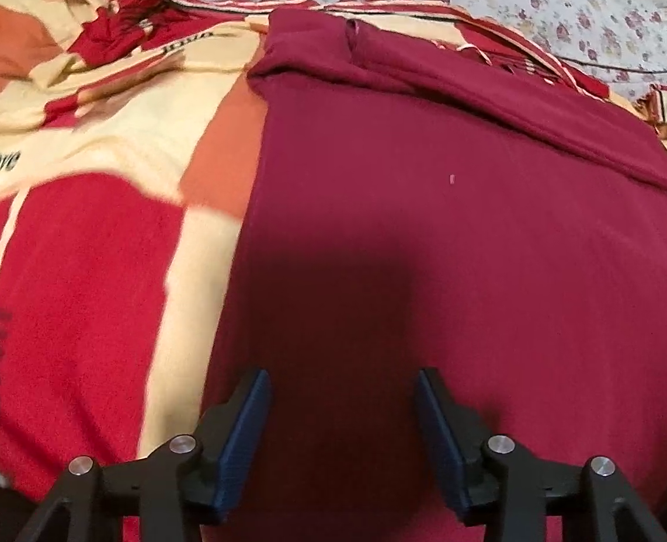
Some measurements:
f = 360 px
the depth at point x=109, y=134, in mm? Approx. 176mm
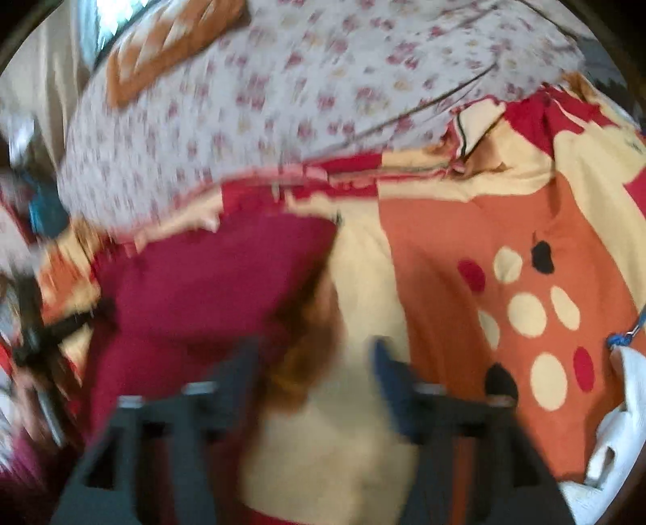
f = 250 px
the depth at point x=506, y=311, in mm? Approx. 139mm
